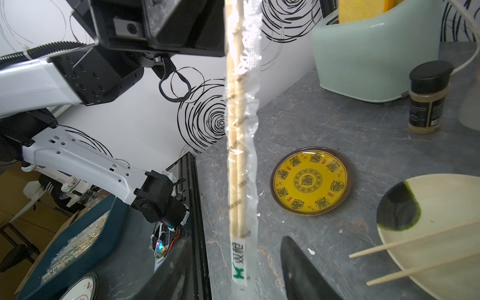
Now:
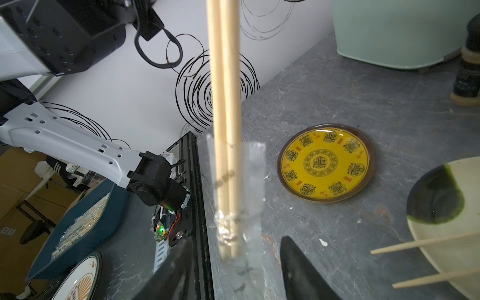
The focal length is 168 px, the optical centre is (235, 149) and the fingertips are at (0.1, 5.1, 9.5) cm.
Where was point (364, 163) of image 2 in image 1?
[343, 180]
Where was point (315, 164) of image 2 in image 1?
[303, 182]
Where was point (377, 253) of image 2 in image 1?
[354, 257]
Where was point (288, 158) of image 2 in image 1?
[280, 177]
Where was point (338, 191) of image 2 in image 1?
[323, 205]
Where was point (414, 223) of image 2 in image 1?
[382, 230]
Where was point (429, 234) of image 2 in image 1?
[394, 239]
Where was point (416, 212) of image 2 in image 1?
[384, 222]
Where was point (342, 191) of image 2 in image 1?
[326, 205]
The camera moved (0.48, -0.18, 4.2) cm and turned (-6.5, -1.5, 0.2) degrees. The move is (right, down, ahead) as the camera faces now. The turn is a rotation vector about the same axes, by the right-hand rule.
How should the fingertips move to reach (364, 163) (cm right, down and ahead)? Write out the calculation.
In image 1: (343, 180)
Lens distortion: small
With the camera's turn undone = (343, 180) rotated by (6.5, 1.5, -0.2) degrees = (348, 161)
Shift in x = 348 - 364 = -16 px
Pixels from centre = 348 - 235 = 113 px
Depth = (focal length · move right - pixels from centre · move ahead) / shift = (168 · 0.48 - 113 · 4.2) / (-16) = (80.64 - 474.6) / (-16) = -393.96 / (-16) = 24.6 cm
Right of the camera ≈ 19.0 cm
Down from the camera ≈ 1.9 cm
Offset = (right, down, depth) - fingertips = (19.0, 1.9, 24.6) - (0.1, 5.1, 9.5) = (18.9, -3.2, 15.1) cm
Between the fingers? no
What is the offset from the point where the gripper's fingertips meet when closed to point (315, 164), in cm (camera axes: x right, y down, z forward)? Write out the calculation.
In image 1: (303, 182)
Lens distortion: small
With the camera's turn undone = (303, 182) rotated by (6.5, 1.5, -0.2) degrees = (307, 163)
Shift in x = 307 - 315 = -8 px, too small to triangulate
Estimated depth ≈ 30.2 cm
Right of the camera ≈ 14.4 cm
Down from the camera ≈ 2.5 cm
Offset = (right, down, depth) - fingertips = (14.4, 2.5, 30.2) - (0.1, 5.1, 9.5) = (14.3, -2.6, 20.7) cm
Between the fingers? no
